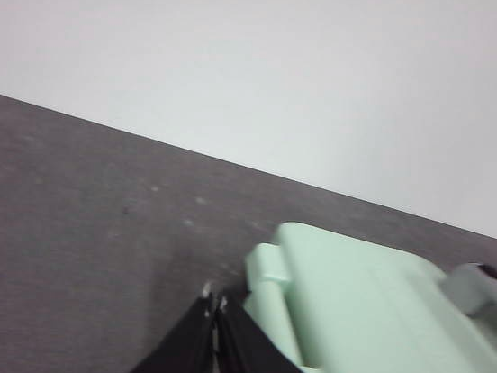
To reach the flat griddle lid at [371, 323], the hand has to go right.
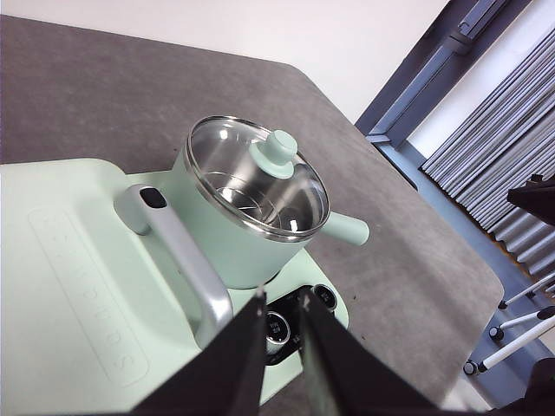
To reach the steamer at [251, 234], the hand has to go left.
